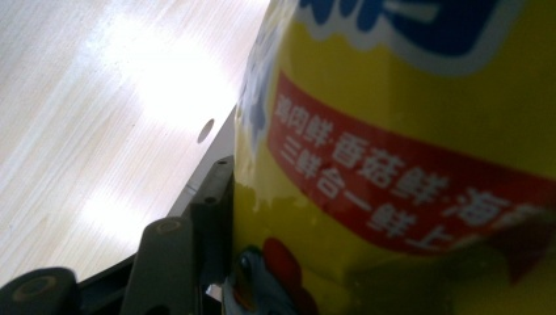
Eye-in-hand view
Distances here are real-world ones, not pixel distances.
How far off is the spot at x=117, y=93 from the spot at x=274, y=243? Roughly 213 millimetres in a straight line.
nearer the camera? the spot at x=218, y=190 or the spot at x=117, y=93 The spot at x=218, y=190, I think.
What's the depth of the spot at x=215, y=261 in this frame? 88 millimetres.
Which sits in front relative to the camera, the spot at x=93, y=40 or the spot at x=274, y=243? The spot at x=274, y=243 is nearer.
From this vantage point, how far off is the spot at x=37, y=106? 162 millimetres, roughly.
